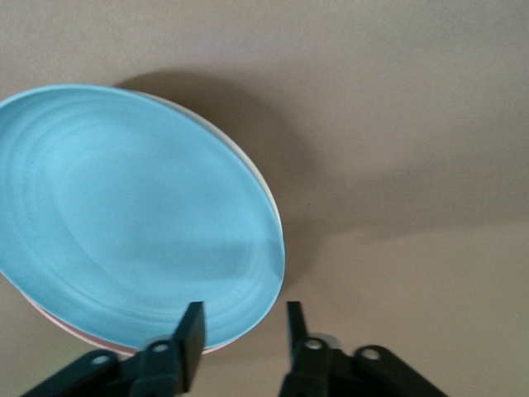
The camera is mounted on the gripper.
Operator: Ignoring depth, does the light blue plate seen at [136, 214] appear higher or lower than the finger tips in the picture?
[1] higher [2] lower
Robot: 1
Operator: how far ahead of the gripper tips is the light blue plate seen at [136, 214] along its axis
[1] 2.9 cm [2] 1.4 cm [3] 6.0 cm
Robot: 3
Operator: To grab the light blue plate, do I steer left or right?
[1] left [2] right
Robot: 1
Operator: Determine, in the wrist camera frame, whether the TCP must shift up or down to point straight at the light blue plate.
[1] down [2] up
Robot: 2
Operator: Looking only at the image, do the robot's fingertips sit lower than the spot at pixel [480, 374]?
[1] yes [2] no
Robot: 2
